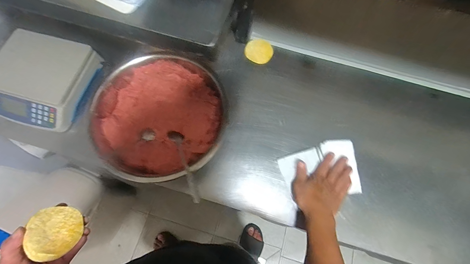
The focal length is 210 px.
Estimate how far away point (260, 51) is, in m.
0.634
